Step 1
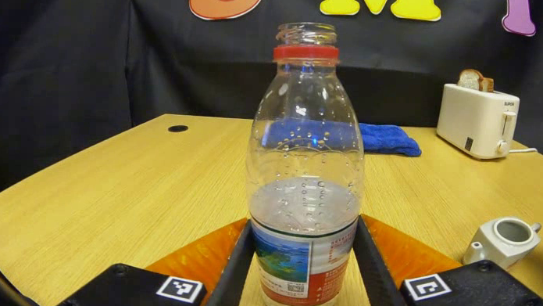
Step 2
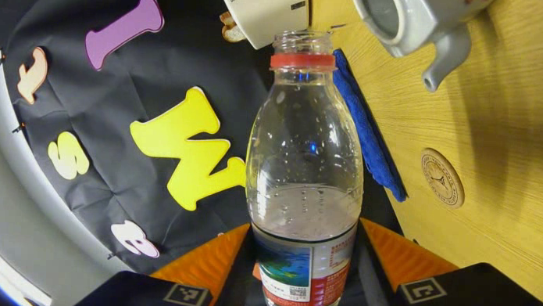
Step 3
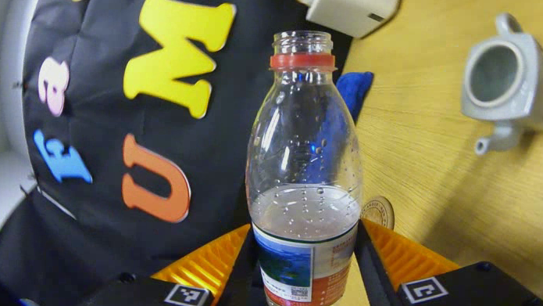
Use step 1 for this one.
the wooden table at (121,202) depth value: 0.285 metres
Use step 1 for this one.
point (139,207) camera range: 0.279 metres
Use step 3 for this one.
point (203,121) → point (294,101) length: 0.582 metres
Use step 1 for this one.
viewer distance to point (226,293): 0.088 metres
